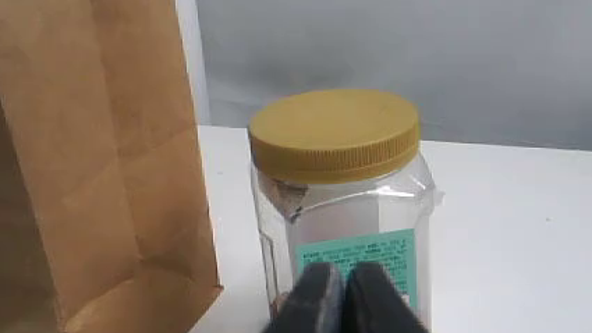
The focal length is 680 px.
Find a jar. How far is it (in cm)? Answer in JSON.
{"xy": [337, 191], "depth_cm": 34.3}
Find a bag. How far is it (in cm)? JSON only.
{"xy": [35, 142], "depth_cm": 33.3}
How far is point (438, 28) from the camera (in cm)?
80.9
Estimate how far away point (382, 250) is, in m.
0.36
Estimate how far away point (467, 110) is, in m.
0.84
